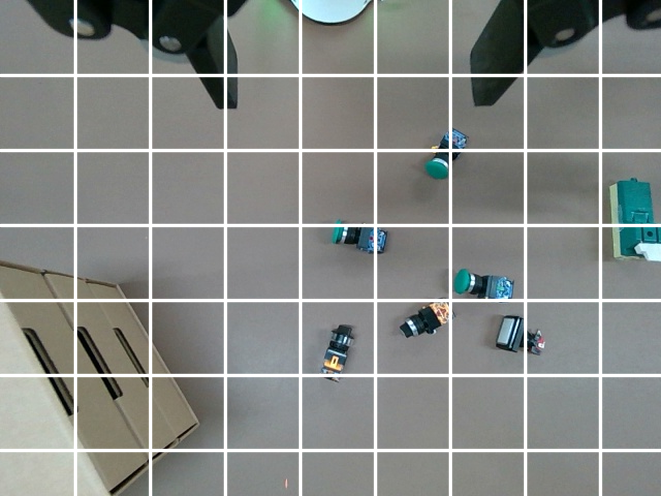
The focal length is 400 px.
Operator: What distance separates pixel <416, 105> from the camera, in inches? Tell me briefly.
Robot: Roughly 26.4 inches.
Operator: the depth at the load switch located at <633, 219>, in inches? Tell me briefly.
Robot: It's 23.7 inches away.
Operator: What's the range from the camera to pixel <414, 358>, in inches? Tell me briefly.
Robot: Depth: 23.2 inches.
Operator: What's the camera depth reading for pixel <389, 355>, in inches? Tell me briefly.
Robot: Looks like 23.2 inches.
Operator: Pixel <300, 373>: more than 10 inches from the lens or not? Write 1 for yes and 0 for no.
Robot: 1
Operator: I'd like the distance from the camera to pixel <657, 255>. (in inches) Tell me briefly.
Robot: Maybe 22.6 inches.
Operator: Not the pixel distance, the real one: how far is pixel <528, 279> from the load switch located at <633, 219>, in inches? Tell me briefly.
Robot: They're about 7.1 inches apart.
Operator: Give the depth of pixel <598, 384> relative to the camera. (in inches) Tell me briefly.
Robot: 23.1 inches, roughly.
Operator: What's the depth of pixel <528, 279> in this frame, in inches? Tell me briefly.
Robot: It's roughly 24.3 inches from the lens.
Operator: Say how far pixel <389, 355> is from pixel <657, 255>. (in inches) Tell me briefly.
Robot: I'd say 16.3 inches.
